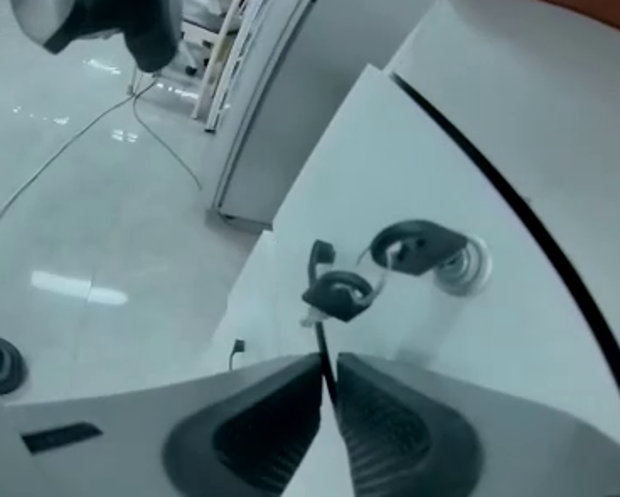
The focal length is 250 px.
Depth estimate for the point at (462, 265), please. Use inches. About 3.9 inches.
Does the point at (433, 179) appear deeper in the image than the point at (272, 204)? No.
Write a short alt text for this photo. A view past a gripper's two fingers toward a white surface with dark fittings on it, above a shiny, pale floor.
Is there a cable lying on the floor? Yes, a thin cable runs across the floor.
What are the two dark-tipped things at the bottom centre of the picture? The gripper's fingers
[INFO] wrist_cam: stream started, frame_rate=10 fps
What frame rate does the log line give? 10 fps
